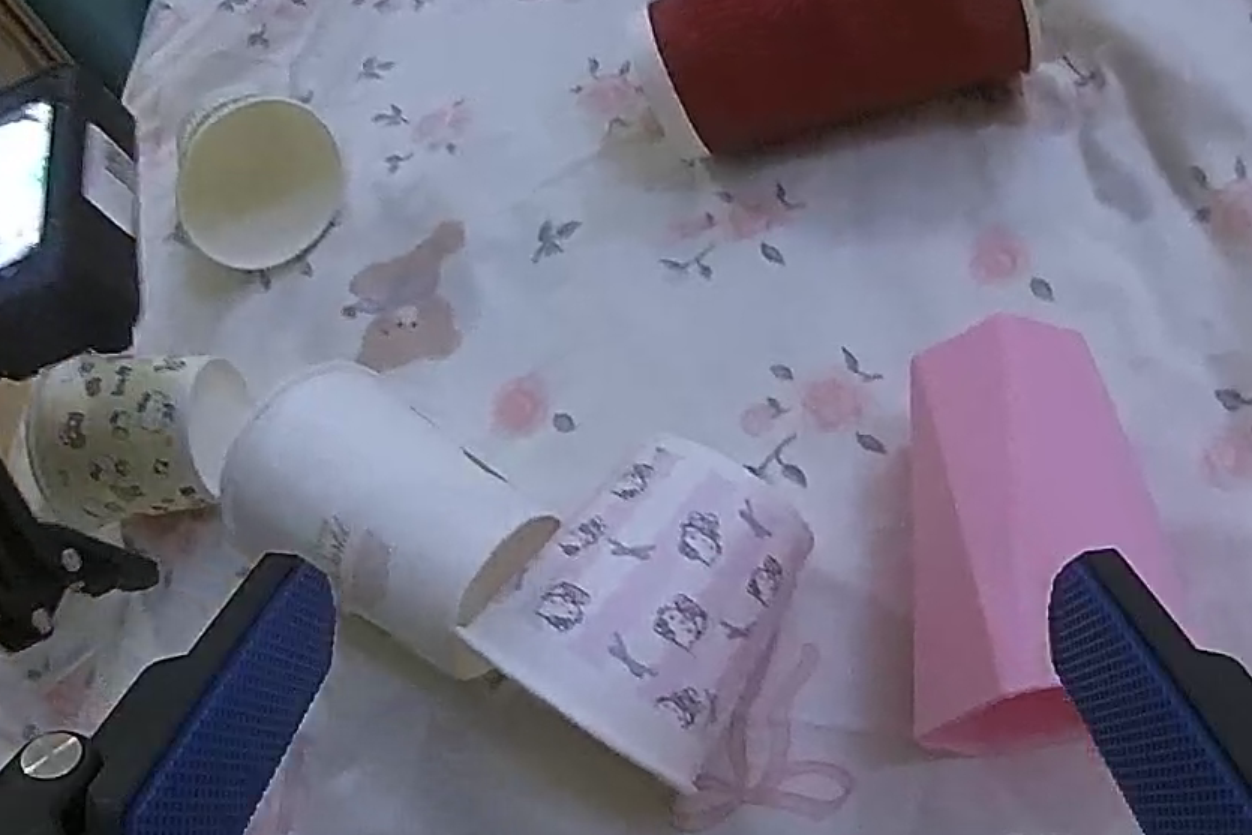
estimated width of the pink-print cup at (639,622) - 6 cm
